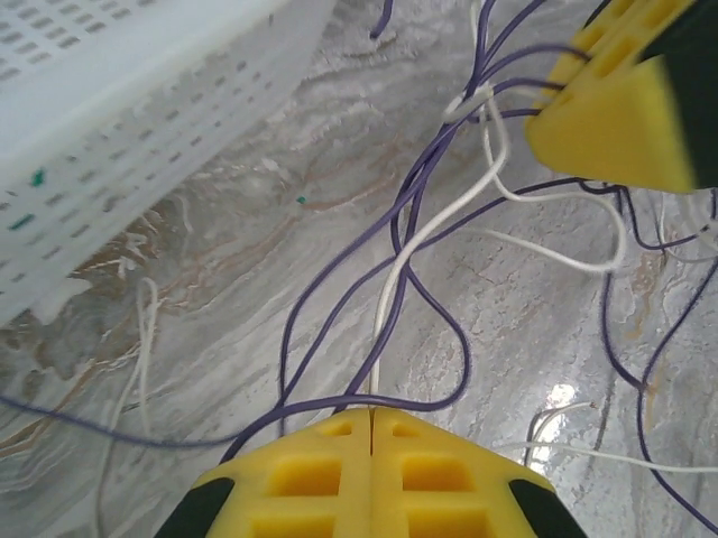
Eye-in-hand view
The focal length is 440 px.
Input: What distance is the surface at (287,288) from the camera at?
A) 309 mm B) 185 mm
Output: B) 185 mm
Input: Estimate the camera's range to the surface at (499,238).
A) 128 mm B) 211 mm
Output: B) 211 mm
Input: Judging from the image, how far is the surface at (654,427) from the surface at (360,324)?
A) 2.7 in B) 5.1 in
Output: B) 5.1 in
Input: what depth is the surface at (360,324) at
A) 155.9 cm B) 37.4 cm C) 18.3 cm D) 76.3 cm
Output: C) 18.3 cm
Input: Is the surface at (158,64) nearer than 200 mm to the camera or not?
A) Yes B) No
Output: A) Yes
